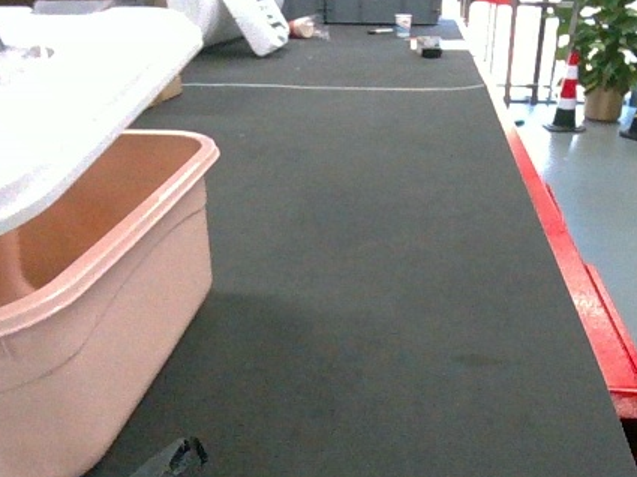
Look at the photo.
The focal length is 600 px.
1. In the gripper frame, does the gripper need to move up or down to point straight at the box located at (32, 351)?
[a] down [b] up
a
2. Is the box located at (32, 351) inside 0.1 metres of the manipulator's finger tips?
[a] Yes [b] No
b
